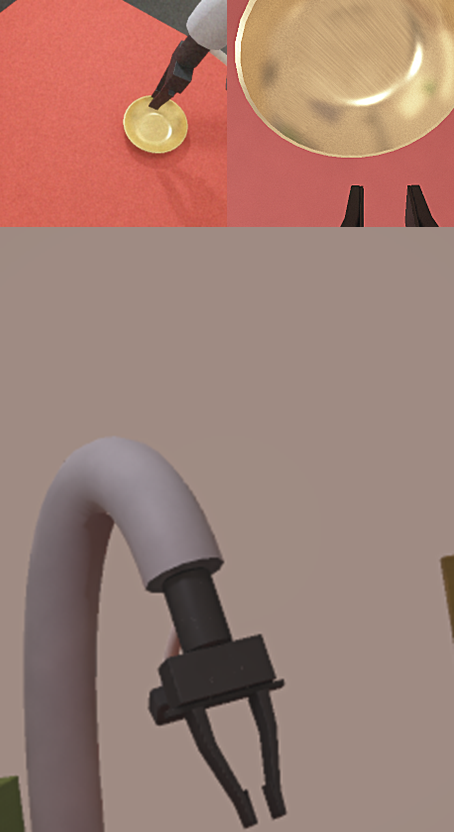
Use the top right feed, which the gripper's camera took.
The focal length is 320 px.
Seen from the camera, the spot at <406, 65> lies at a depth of 25.6 centimeters.
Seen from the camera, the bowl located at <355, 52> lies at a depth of 24.8 centimeters.
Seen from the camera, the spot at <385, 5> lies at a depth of 22.7 centimeters.
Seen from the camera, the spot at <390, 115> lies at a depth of 27.2 centimeters.
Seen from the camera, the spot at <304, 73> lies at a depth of 25.7 centimeters.
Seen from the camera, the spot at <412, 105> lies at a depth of 26.4 centimeters.
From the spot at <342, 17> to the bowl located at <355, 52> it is 2.8 centimeters.
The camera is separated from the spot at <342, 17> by 23.1 centimeters.
